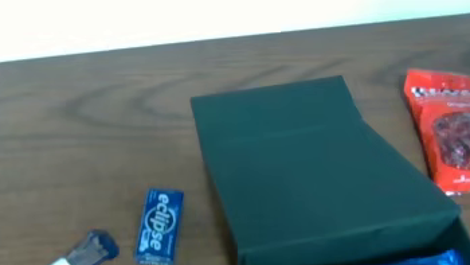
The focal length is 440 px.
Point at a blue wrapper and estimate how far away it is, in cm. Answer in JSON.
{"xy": [163, 203], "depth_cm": 44.9}
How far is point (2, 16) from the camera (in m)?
0.550
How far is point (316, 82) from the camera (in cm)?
55.9
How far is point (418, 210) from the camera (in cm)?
38.4
